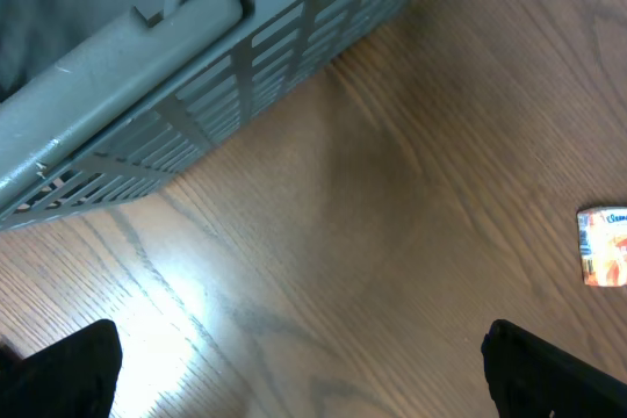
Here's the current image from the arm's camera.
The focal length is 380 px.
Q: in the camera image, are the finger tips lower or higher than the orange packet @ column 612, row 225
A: lower
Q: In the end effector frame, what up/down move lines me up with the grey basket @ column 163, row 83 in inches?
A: 2.2 inches up
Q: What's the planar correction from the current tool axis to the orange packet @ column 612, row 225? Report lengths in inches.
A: 11.7 inches to the right / 3.8 inches down
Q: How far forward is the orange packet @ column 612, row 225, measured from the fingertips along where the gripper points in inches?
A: 9.5 inches
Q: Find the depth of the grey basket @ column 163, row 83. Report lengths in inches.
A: 4.9 inches
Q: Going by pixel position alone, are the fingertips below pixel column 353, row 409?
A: no
